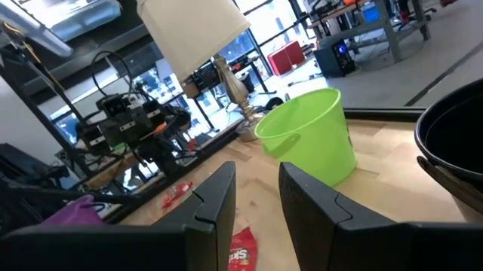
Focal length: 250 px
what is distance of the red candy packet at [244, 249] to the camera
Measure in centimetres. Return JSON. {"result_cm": 33.6}
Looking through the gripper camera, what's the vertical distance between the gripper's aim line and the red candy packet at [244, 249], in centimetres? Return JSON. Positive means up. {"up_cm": -21.2}
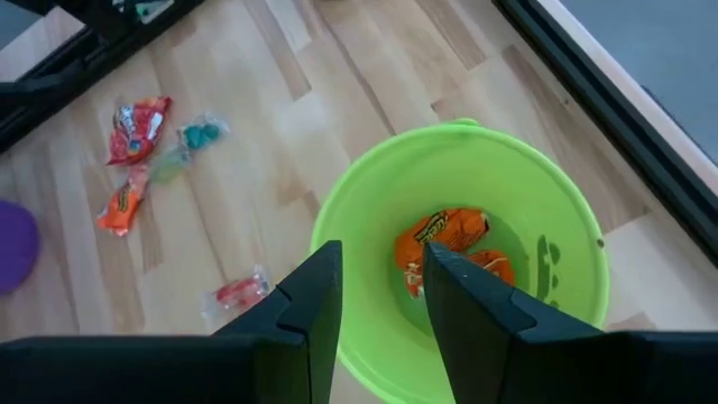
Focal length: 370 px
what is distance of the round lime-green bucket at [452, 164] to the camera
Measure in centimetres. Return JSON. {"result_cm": 23.0}
